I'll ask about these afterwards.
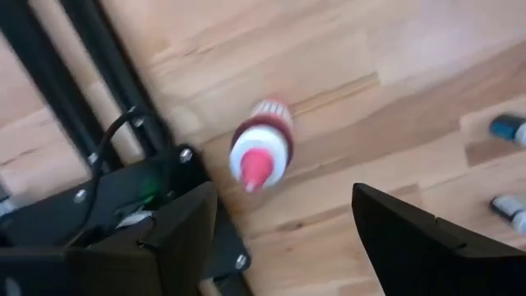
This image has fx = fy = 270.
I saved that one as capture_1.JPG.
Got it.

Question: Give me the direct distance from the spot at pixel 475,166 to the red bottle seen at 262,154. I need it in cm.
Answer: The red bottle seen at 262,154 lies at a distance from the spot at pixel 475,166 of about 20.2 cm.

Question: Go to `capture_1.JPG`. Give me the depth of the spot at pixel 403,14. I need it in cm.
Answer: The spot at pixel 403,14 appears at a camera distance of 19.0 cm.

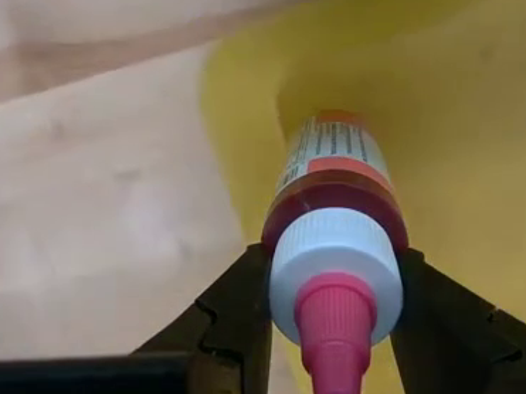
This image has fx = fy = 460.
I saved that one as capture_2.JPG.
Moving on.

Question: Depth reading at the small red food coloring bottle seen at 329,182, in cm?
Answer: In this image, the depth of the small red food coloring bottle seen at 329,182 is roughly 10.6 cm.

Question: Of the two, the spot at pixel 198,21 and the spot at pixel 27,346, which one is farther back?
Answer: Of the spot at pixel 198,21 and the spot at pixel 27,346, the more remote from the camera is the spot at pixel 27,346.

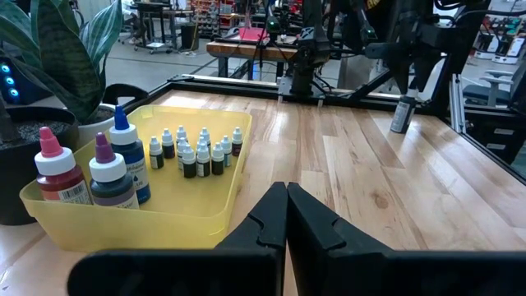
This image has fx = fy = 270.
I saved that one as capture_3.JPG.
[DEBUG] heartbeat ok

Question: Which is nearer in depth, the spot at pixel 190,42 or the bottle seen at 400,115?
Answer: Depth-wise, of the spot at pixel 190,42 and the bottle seen at 400,115, the nearer is the bottle seen at 400,115.

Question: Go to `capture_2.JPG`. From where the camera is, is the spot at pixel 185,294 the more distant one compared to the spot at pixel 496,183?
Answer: yes

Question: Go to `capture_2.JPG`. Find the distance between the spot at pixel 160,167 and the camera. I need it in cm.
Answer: In camera coordinates, the spot at pixel 160,167 has a depth of 21.5 cm.

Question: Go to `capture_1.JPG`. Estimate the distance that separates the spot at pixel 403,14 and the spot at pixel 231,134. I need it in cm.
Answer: The spot at pixel 403,14 and the spot at pixel 231,134 sit about 15.8 cm from each other.

